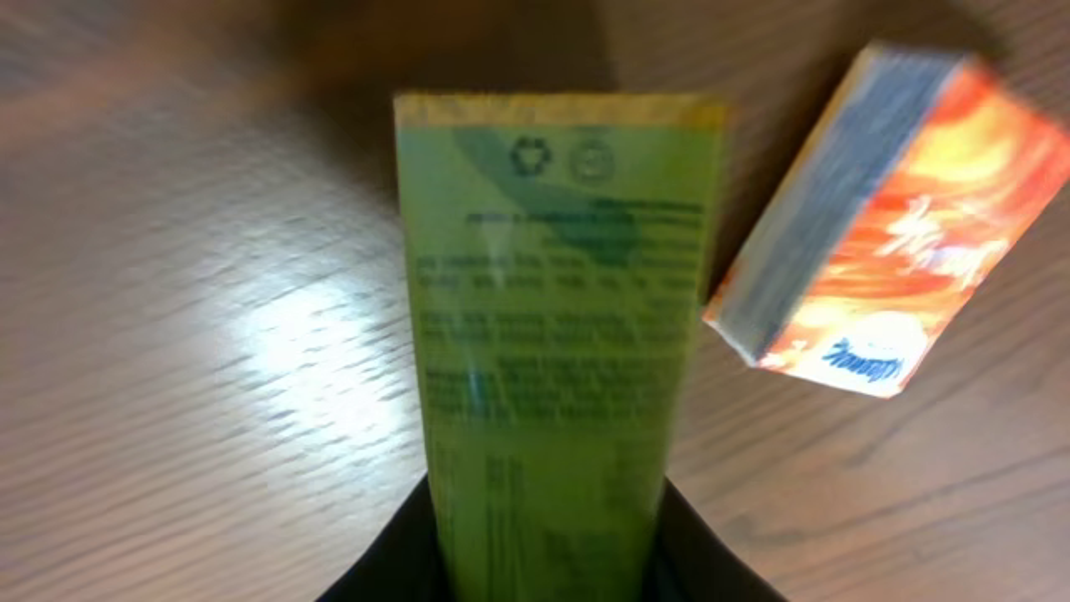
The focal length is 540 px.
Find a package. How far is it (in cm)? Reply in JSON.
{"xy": [930, 169], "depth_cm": 11.8}
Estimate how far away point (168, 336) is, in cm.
11.9
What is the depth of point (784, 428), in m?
0.185
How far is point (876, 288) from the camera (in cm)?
12.9
